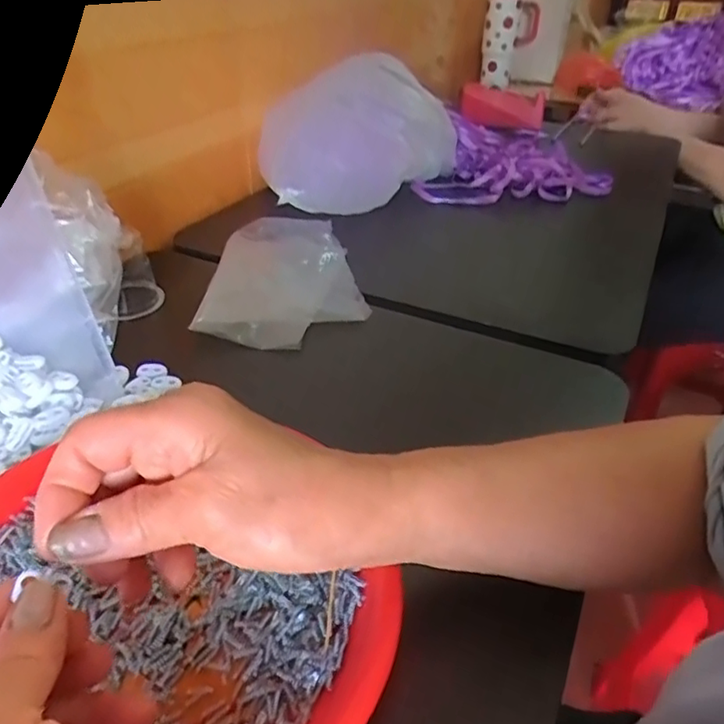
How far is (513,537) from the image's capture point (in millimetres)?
266

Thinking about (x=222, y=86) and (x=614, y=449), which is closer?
(x=614, y=449)

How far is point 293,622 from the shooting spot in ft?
0.951

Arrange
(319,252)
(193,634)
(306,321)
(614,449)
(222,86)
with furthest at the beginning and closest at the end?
(222,86) → (319,252) → (306,321) → (614,449) → (193,634)

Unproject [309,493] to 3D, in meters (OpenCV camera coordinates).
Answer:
(-0.019, 0.048, 0.218)

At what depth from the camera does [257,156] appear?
0.764 meters

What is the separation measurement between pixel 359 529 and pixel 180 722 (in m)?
0.123

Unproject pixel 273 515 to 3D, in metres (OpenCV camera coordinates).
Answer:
(-0.031, 0.054, 0.211)

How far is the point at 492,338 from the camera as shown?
0.525m

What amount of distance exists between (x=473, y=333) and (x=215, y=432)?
35.3 cm

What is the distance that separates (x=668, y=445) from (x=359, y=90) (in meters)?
0.516

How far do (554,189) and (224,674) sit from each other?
0.720m

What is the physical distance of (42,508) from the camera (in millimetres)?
221

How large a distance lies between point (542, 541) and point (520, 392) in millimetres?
292

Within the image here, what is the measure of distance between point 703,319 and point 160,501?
113.4 cm

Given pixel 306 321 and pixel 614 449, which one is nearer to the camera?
pixel 614 449

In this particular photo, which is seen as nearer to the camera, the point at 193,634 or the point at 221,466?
the point at 221,466

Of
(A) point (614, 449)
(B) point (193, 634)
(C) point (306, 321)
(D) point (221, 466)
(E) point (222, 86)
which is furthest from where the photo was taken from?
(E) point (222, 86)

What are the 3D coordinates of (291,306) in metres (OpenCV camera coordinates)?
(-0.063, -0.049, 0.539)

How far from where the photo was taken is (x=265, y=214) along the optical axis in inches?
26.78

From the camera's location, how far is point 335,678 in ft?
0.881

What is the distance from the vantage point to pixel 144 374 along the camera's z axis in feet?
1.512

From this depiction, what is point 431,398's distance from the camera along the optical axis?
589 mm
